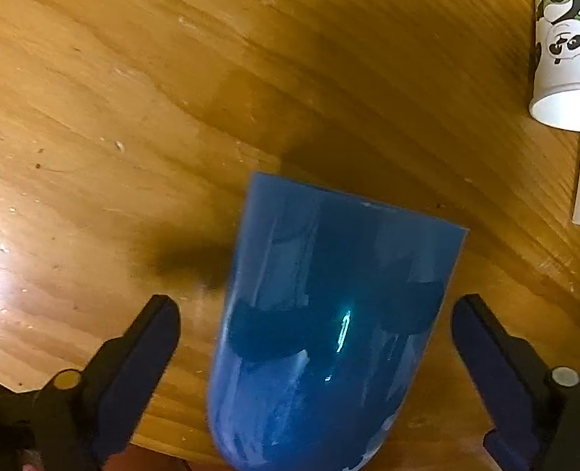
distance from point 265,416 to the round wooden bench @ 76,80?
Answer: 0.124m or so.
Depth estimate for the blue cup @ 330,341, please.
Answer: It's about 0.095m away.
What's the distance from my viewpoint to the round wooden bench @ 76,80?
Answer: Depth: 0.109m.
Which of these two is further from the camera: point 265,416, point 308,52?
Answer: Looks like point 308,52.
